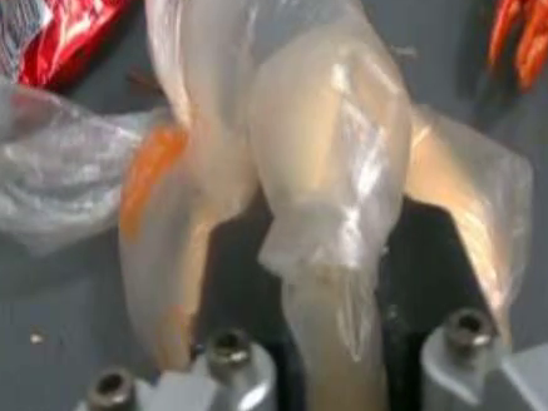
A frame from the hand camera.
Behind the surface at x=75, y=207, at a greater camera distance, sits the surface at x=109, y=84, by 3.8cm.
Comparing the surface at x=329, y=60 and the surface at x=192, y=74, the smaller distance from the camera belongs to the surface at x=329, y=60.
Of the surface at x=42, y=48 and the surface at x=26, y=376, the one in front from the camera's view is the surface at x=26, y=376.
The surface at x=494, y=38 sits 17.7cm from the camera.
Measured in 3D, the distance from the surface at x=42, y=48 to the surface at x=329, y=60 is 9.7cm.
